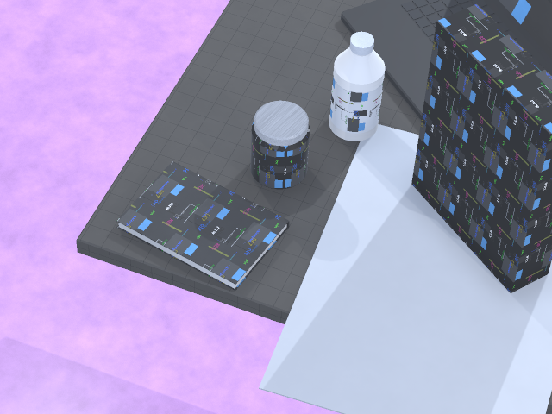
Compute the depth of point (421,66) in camera coordinates. Close to 212 centimeters.
how far away is the bottle at (357,90) from point (530,136) It's about 33 centimeters.
Compute the depth of the box at (489,146) in camera coordinates. Approximately 179 centimeters.
What's the distance to the book at (203,225) from the camera position? Looks like 193 centimeters.
Along the viewing direction, how far away is the bottle at (357,90)? Roughly 197 centimeters.
hey which is further back, point (467,97) or point (250,331) The farther one is point (250,331).
Camera distance of the jar at (279,145)? Approximately 192 centimeters.
Camera distance of point (126,149)? Depth: 295 centimeters.
